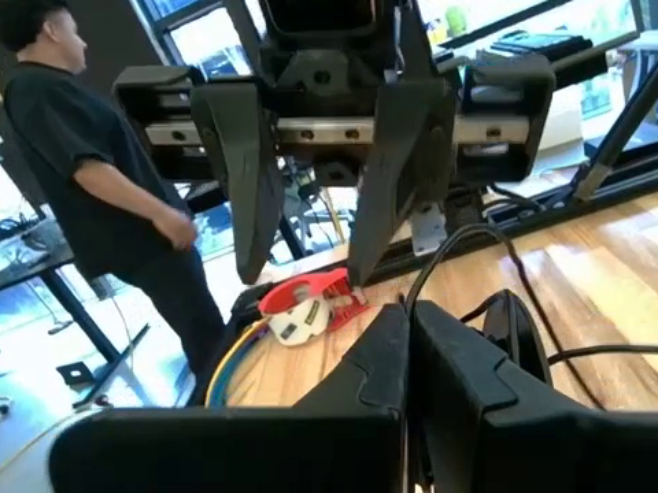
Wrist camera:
range delta point (320,259) minus point (244,258): 0.62 meters
point (380,56) distance to camera: 0.19 meters
sensor-to-point (92,293) distance: 3.29 meters
point (225,54) camera depth: 3.15 meters
farther one between point (124,30) and point (34,440): point (124,30)
